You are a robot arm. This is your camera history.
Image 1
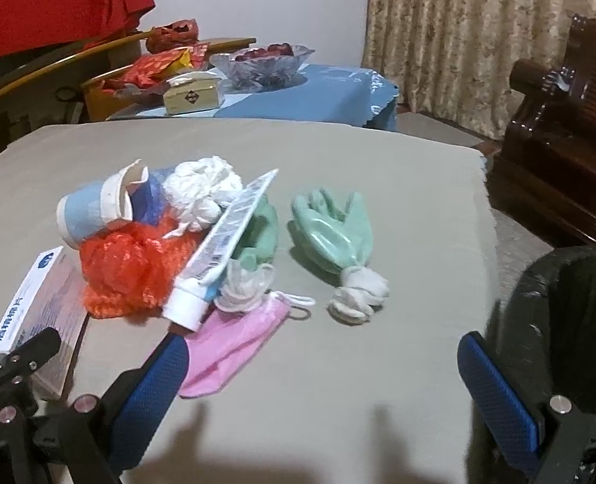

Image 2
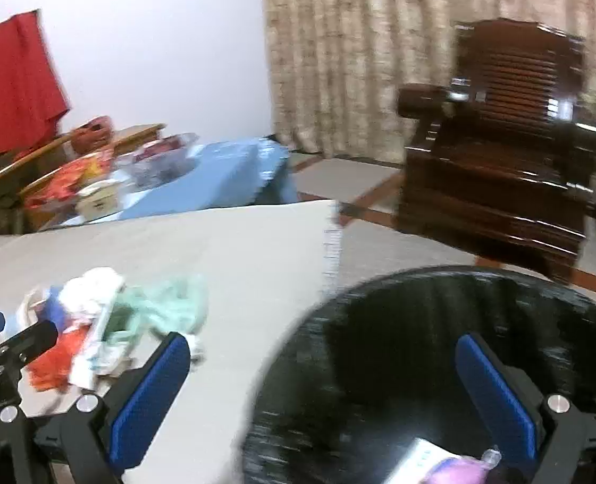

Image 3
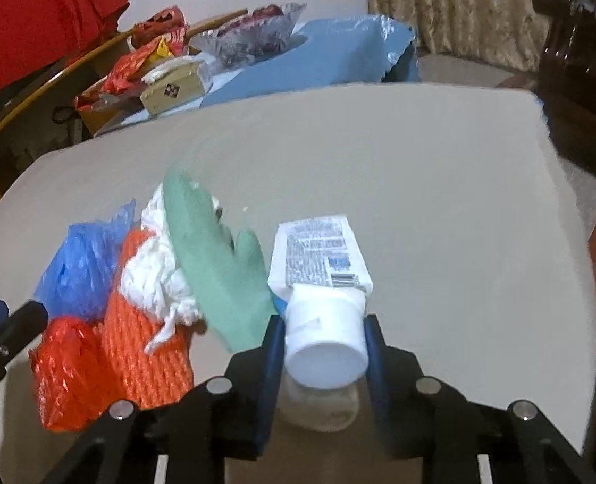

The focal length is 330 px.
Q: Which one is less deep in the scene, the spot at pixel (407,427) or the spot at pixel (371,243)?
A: The spot at pixel (407,427)
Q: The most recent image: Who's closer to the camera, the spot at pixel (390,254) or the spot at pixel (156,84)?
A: The spot at pixel (390,254)
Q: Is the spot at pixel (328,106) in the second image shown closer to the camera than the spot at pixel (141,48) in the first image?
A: Nope
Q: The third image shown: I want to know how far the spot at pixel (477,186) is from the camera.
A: 209 millimeters
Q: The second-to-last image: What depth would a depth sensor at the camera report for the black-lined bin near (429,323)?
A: 320 millimeters
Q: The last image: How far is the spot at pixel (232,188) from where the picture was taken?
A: 284 millimeters
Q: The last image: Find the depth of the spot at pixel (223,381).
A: 78 millimeters
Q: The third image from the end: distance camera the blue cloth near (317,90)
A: 712 millimeters
